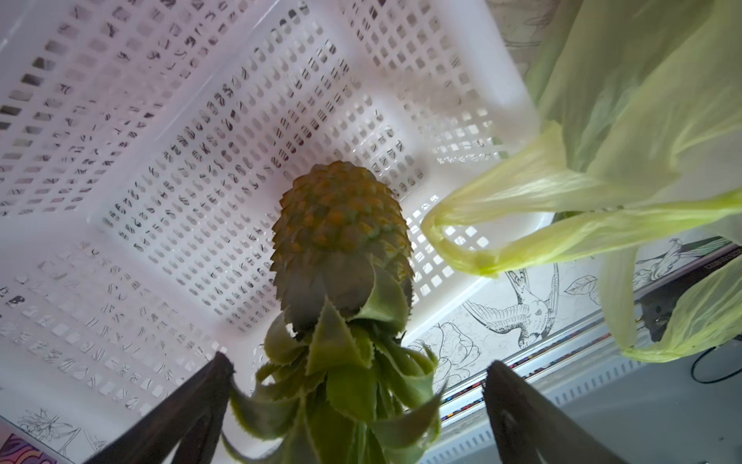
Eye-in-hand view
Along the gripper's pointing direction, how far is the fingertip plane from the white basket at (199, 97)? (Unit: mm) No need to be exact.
175 mm
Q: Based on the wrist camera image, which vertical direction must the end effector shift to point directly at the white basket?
up
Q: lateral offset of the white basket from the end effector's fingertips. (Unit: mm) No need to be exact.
131 mm to the left
